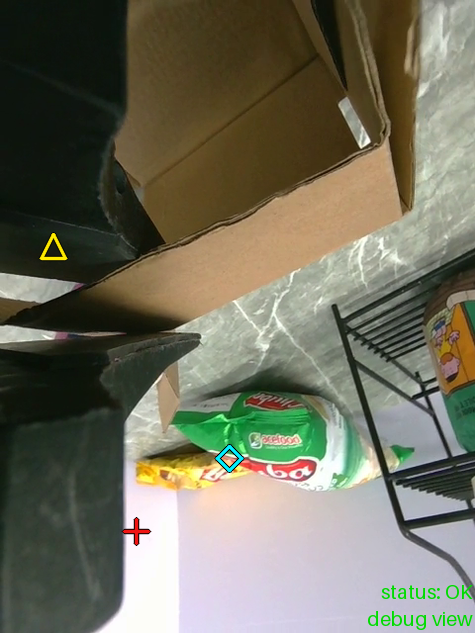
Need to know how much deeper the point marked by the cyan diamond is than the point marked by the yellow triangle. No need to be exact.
32 cm
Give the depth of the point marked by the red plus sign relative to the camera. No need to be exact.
62 cm
